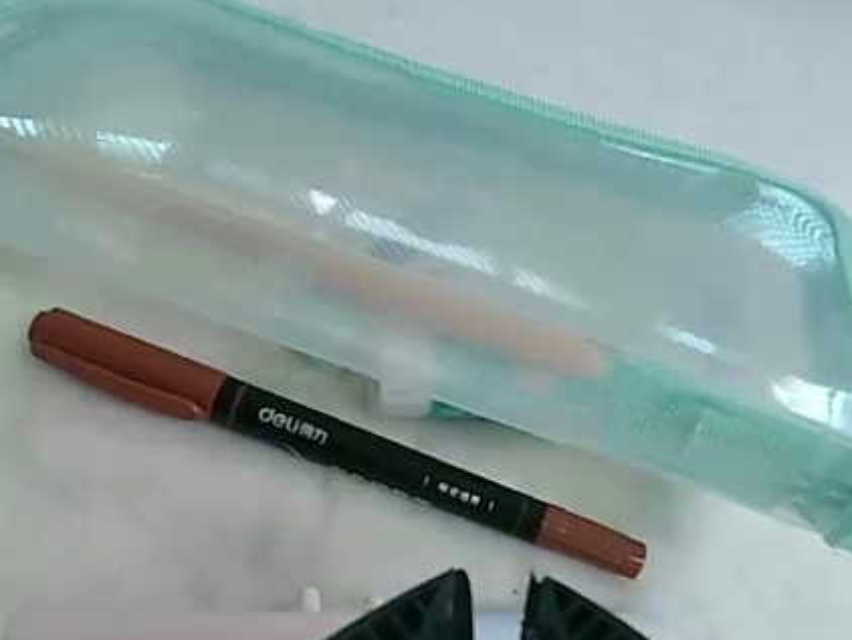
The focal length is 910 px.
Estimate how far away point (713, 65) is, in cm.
34.8
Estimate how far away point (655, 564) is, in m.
0.225
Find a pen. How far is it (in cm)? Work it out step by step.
Pixel: (144, 374)
Opposite edges: (31, 329), (640, 568)
Size in pixels = √((640 - 31)² + (568 - 329)²) = 654 px
Real size ≈ 14.1 cm
Distance from the camera = focal length × real size / size in pixels = 910 × 14.1 / 654 = 19.6 cm
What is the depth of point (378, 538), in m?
0.206
